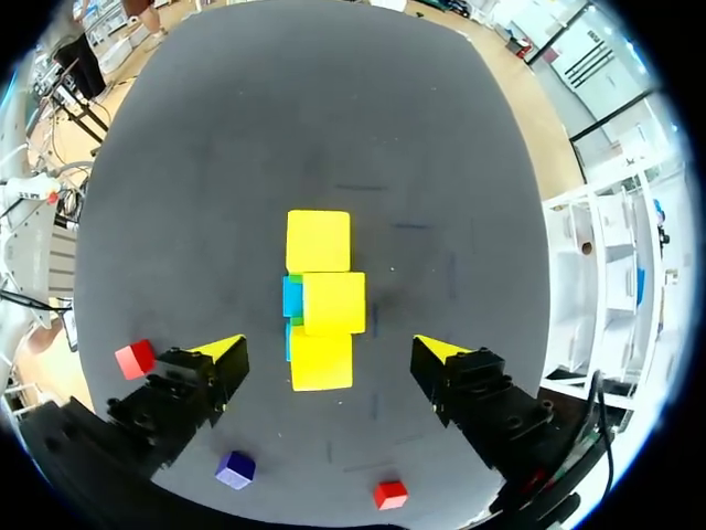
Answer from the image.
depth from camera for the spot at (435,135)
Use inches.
roughly 9.3 in
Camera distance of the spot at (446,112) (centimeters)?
roughly 24.7 cm
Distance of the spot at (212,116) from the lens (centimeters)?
roughly 20.1 cm
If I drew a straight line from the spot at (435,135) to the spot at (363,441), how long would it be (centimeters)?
roughly 35.4 cm
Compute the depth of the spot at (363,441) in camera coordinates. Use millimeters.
roughly 185 mm
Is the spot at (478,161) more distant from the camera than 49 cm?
no
